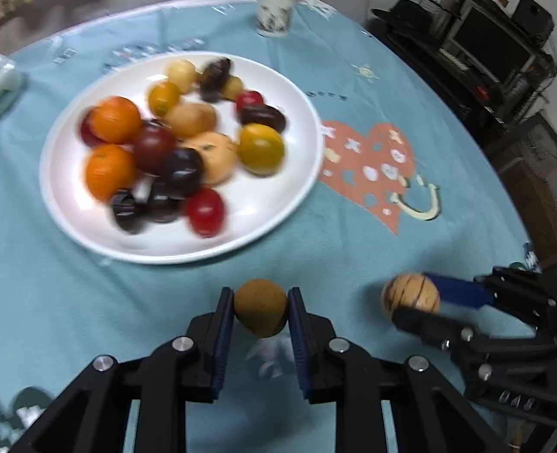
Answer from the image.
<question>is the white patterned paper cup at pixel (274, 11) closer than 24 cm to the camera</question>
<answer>no</answer>
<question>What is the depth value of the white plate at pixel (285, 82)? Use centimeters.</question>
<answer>Approximately 25.0 cm.</answer>
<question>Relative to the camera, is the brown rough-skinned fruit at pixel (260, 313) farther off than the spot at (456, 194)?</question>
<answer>no</answer>
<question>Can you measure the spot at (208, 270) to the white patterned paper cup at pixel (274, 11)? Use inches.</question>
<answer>That's roughly 15.8 in.</answer>
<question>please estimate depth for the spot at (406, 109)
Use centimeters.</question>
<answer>31.9 cm from the camera.</answer>
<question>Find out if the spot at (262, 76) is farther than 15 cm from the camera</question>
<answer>yes</answer>
